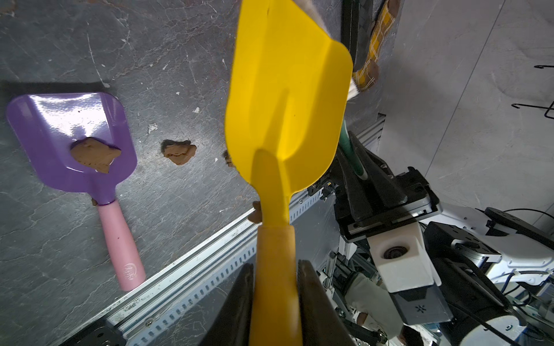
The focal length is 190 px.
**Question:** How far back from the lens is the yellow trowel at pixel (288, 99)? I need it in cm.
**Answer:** approximately 11.6 cm

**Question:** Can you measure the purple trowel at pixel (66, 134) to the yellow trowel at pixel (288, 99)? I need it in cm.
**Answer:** approximately 19.4 cm

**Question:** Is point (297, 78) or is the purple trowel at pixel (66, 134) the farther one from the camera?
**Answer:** the purple trowel at pixel (66, 134)

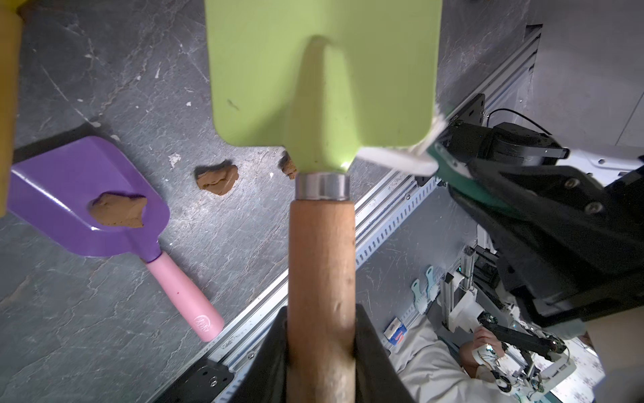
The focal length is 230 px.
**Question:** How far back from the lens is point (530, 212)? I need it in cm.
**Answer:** approximately 11.3 cm

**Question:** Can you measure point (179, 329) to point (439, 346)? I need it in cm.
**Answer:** approximately 100.2 cm

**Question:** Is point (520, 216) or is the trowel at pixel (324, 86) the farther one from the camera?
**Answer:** point (520, 216)

